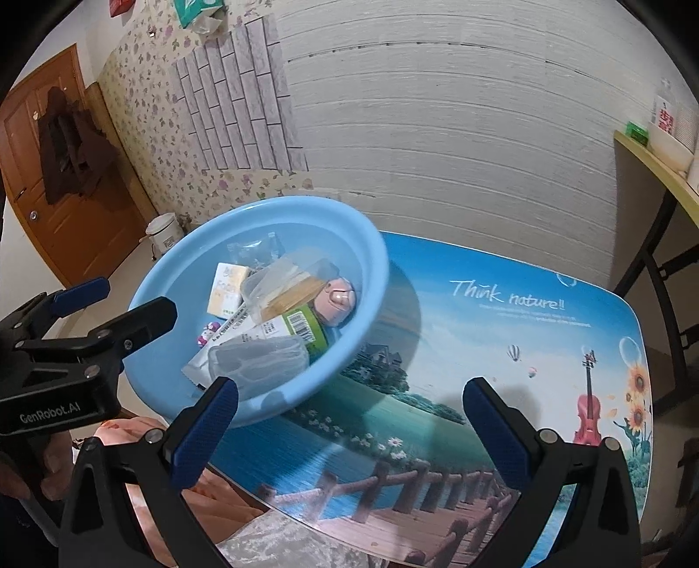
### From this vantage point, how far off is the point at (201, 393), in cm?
About 22.1 centimetres from the camera.

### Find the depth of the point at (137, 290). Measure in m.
0.216 metres or so.

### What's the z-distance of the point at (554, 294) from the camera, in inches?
I'd estimate 10.5 inches.

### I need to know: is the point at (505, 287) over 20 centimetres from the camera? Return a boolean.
true

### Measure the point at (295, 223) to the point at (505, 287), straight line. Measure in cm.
Looks like 25.8 centimetres.

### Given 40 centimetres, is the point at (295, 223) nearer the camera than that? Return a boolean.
true

